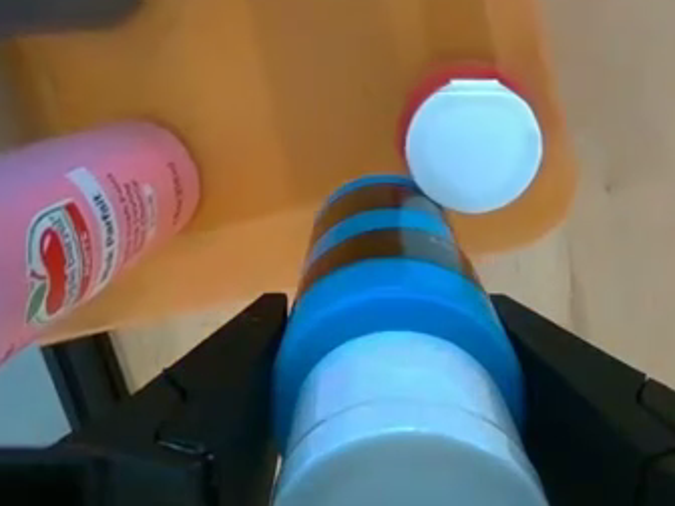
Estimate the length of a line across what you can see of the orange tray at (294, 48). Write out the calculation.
Real span ≈ 19.4 cm
Endpoints: (23, 90), (536, 12)
Apparent span = √((536 − 23)² + (90 − 12)²) = 519 px
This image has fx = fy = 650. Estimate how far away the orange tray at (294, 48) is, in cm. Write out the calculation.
Depth = focal length × real span ÷ apparent span = 650 × 19.4 ÷ 519 = 24.3 cm
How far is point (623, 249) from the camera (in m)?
0.23
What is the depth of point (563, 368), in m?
0.08
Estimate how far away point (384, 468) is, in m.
0.06
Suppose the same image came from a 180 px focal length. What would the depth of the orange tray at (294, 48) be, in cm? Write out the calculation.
Depth = focal length × real span ÷ apparent span = 180 × 19.4 ÷ 519 = 6.7 cm
